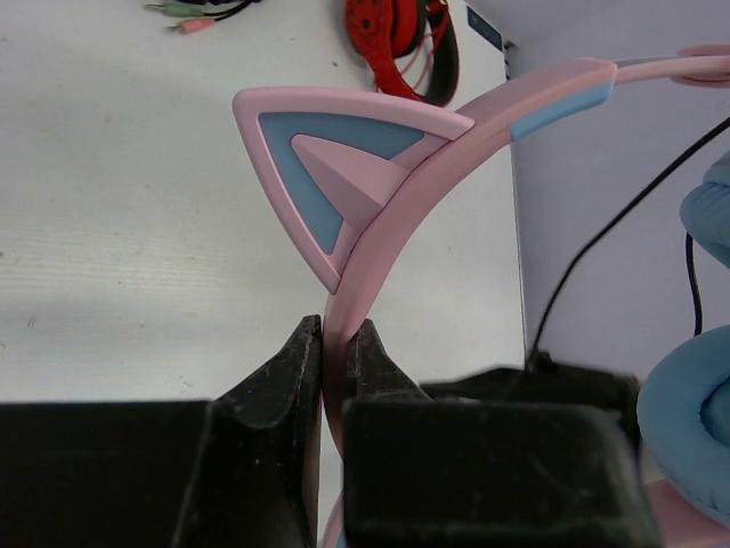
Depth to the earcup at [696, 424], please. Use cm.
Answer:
15cm
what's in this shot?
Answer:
A gripper's dark jaws are at a pink and blue cat-ear headset, with a white surface, a red and black headset and some audio plugs behind it.
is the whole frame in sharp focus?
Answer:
No, the dark gripper parts nearest the camera are blurry while the cat ear is fairly sharp.
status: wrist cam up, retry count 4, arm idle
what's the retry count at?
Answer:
The retry count is 4.
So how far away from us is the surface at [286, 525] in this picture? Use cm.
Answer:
7cm
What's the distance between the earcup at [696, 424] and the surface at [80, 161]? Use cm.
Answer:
37cm
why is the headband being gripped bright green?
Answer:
It's not green, it's pink.
